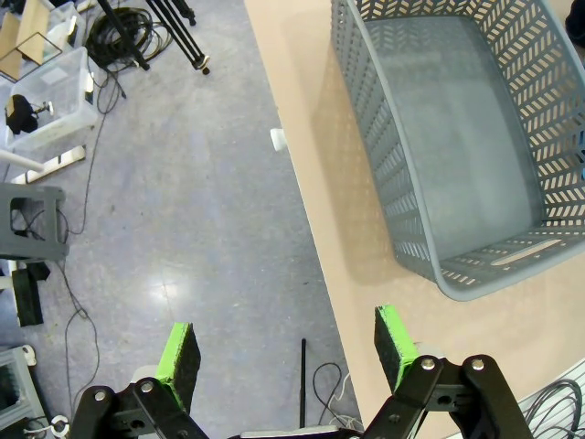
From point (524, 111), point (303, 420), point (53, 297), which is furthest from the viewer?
point (53, 297)

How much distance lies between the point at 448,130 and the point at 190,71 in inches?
48.83

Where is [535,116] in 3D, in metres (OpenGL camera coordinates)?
(0.274, 0.118, -0.286)

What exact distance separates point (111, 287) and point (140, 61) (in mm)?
964

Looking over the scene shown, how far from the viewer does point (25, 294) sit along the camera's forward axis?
1201 millimetres

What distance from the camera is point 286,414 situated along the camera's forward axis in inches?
45.70

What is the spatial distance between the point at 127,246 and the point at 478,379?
1.36 meters

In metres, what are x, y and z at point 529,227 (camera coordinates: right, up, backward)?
(0.272, -0.006, -0.309)

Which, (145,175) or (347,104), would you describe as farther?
(145,175)

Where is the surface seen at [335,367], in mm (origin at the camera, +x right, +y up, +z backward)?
(168, -550, -1163)

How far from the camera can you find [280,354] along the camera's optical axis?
117.7cm

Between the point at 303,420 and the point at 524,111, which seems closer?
the point at 524,111

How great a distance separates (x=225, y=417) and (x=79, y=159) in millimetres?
1277

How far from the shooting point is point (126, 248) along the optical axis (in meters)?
1.23

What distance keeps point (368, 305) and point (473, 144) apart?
208 mm

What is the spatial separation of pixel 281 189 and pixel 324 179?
0.89 meters

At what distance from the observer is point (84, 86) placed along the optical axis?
1151mm

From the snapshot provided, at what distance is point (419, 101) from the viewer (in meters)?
0.32

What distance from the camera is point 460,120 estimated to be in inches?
12.58

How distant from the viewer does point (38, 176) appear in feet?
4.08

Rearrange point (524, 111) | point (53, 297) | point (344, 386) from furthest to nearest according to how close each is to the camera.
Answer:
point (53, 297) → point (344, 386) → point (524, 111)

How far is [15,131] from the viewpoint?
1127mm

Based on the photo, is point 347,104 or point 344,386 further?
point 344,386
